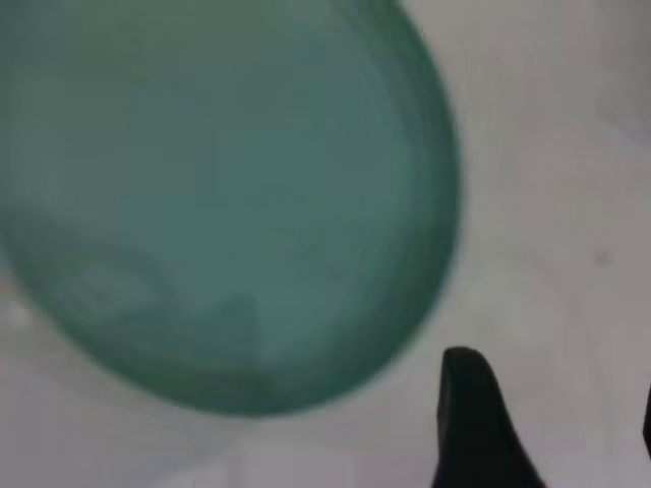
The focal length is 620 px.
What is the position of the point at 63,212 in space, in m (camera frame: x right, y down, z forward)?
(-0.097, -0.014, 0.227)

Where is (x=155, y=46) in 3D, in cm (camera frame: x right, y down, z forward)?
(-7.0, -8.1, 24.7)

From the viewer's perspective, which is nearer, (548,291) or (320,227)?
(320,227)

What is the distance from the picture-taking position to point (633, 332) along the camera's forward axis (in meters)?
0.386

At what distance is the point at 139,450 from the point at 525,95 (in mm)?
269

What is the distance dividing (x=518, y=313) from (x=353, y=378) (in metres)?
0.111

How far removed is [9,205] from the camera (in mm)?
218

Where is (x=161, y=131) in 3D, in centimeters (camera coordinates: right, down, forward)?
(-6.7, -4.7, 24.6)

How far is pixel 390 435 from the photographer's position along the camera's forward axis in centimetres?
29.3

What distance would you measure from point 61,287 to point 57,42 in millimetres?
89

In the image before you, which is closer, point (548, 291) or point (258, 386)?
point (258, 386)

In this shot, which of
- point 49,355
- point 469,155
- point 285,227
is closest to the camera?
point 49,355

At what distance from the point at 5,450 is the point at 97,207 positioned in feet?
0.293

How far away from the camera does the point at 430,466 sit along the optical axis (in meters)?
0.304

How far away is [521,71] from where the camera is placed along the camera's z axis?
350mm

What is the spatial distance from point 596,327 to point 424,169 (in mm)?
151

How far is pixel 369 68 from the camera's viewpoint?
297mm

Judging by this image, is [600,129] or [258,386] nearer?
[258,386]

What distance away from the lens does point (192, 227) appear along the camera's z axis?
250mm

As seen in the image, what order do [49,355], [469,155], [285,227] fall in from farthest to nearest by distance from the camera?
[469,155]
[285,227]
[49,355]

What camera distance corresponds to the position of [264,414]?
0.840 feet

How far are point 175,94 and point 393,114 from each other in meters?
0.106

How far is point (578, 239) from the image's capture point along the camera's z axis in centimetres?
36.5
